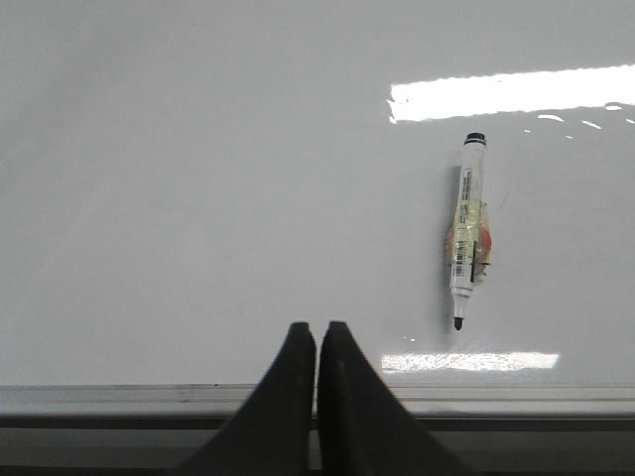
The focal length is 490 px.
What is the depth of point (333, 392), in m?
0.086
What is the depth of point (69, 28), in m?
0.436
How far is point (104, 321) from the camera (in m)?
0.341
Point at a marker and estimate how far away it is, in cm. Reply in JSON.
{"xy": [466, 237], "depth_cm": 32.4}
